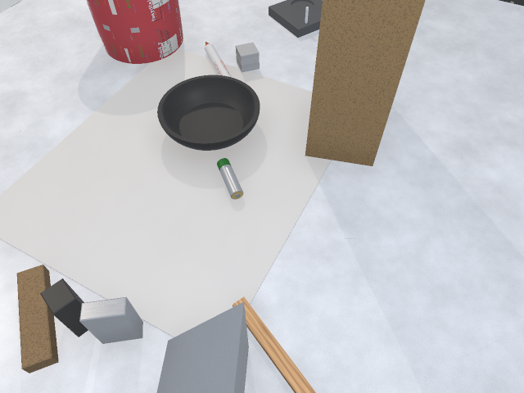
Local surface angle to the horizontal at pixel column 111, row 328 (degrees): 90
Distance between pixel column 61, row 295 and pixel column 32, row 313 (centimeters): 5.7
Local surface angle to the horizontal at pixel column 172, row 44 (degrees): 87
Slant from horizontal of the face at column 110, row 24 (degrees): 89
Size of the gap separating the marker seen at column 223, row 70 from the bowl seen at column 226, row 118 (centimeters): 1.8
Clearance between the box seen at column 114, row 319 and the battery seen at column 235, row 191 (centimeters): 15.0
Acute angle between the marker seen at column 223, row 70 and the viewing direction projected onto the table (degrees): 22
